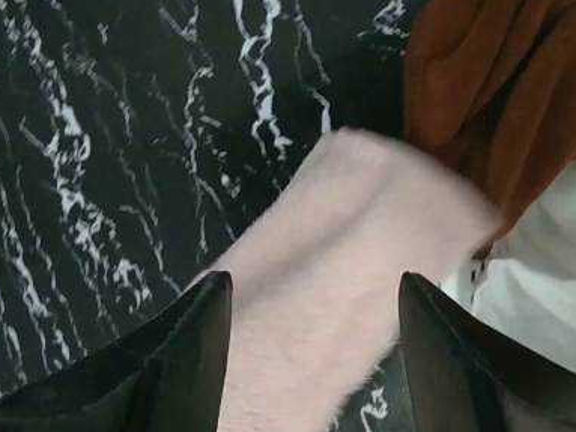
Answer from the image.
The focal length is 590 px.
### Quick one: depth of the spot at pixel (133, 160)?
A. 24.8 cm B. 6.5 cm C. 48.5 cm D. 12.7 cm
C. 48.5 cm

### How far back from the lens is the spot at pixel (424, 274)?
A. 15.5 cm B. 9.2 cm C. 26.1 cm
C. 26.1 cm

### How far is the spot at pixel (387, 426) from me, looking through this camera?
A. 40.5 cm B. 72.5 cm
A. 40.5 cm

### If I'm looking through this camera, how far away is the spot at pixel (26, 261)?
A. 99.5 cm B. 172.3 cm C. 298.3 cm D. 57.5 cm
D. 57.5 cm

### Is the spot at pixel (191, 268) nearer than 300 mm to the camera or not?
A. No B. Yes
A. No

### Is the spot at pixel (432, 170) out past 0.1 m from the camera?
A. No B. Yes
B. Yes

